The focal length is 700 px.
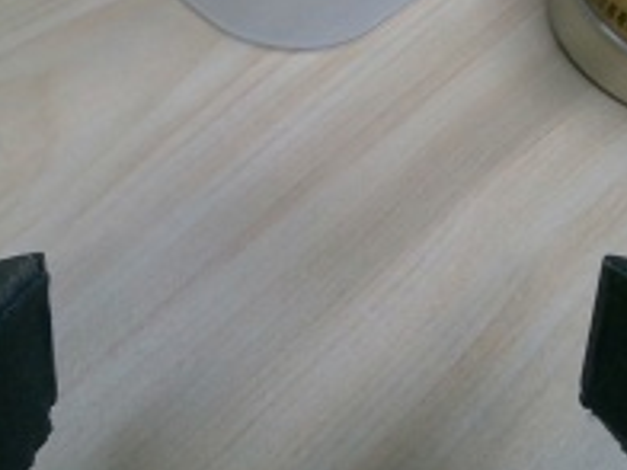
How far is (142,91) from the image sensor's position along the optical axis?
15.8 centimetres

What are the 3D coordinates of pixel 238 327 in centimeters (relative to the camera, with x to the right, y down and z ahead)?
(-1.5, 1.8, 13.3)

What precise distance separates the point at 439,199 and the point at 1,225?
0.303 ft

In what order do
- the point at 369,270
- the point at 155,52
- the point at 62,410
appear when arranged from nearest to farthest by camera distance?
the point at 62,410 → the point at 369,270 → the point at 155,52

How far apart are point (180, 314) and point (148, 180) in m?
0.032

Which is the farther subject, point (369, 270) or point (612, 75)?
point (612, 75)

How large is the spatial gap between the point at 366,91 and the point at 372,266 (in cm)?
4.6

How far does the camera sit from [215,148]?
15.2cm

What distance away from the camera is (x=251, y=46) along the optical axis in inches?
6.60

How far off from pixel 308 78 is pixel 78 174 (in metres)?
0.058

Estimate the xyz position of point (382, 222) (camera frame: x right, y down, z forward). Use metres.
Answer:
(0.014, -0.003, 0.148)

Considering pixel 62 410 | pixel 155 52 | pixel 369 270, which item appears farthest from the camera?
pixel 155 52

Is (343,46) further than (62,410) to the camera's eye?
Yes

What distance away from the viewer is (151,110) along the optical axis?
156mm

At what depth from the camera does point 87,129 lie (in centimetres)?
15.1

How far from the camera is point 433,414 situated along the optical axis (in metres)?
0.130

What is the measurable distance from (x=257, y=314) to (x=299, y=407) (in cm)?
2.0

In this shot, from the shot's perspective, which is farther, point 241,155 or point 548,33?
point 548,33

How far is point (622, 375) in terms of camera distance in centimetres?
9.1

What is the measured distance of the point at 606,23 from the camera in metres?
0.161

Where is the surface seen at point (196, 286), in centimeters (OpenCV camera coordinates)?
(-2.3, 1.0, 13.7)

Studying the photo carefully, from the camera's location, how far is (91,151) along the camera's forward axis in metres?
0.149

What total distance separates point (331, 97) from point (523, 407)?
0.079 metres
